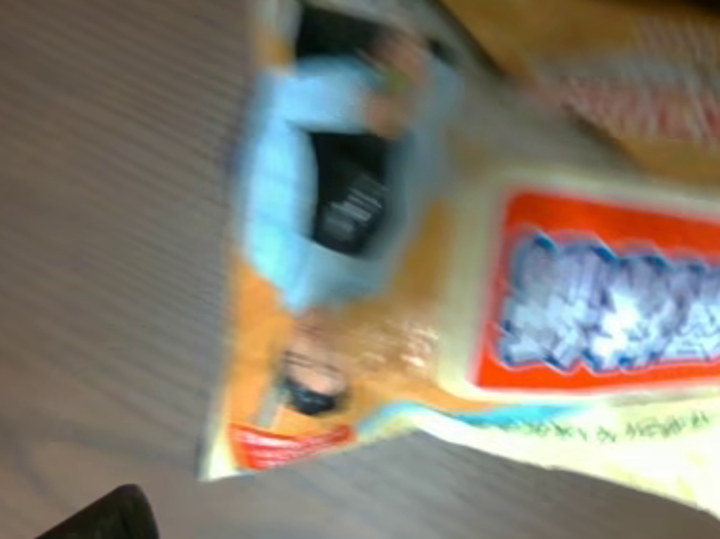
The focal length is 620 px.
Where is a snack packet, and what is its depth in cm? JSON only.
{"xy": [618, 298], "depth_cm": 12.8}
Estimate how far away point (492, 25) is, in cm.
12.8
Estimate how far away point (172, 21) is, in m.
0.153
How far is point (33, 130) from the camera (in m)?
0.175
